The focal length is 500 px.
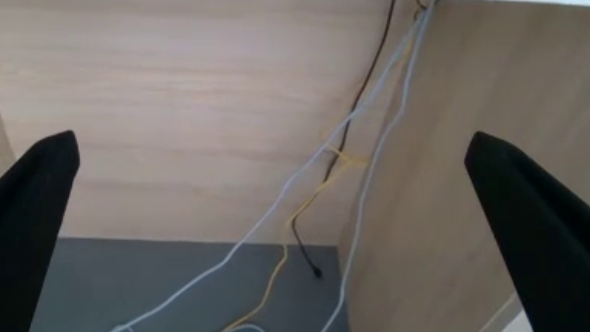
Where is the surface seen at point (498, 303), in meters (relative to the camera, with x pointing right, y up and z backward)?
(0.243, -0.165, -0.645)

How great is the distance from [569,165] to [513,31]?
18.6 cm

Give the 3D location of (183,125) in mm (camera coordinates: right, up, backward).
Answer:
(-216, 79, -1003)

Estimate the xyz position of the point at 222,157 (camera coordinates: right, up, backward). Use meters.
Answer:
(-0.150, 0.017, -1.076)

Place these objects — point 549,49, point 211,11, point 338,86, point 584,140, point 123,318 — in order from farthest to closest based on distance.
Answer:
point 123,318 → point 338,86 → point 211,11 → point 549,49 → point 584,140

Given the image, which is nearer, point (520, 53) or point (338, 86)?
point (520, 53)

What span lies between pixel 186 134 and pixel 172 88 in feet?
0.378

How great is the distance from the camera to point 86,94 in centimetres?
92.7

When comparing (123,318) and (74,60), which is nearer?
(74,60)

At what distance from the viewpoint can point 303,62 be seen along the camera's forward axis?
3.039 feet

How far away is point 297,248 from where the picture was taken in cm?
128.5

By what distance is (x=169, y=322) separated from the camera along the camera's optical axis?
3.702ft

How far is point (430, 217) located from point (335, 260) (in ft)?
1.623

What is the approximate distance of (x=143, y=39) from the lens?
0.860 metres

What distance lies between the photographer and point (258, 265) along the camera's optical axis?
48.91 inches

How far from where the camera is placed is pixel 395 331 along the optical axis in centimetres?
93.7

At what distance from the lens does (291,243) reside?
1.287 meters

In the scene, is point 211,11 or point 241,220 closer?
point 211,11

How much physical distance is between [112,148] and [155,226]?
26.9cm

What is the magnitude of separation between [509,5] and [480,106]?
0.128m

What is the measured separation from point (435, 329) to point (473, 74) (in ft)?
1.229

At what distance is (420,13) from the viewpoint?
2.736 feet

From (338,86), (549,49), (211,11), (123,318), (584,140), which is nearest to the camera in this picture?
(584,140)
